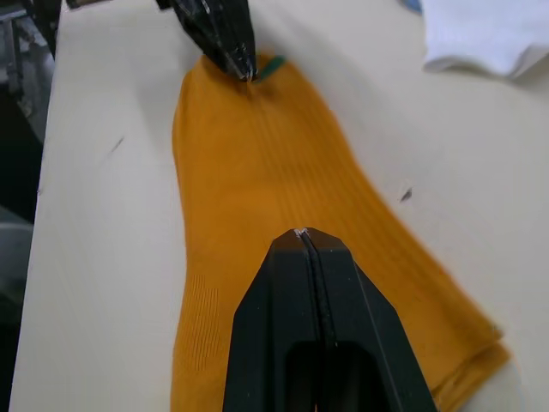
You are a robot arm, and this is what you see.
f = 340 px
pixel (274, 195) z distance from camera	141 mm.
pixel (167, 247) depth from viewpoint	139 mm.
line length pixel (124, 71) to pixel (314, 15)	133 mm.
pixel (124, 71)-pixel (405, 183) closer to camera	Pixel (405, 183).
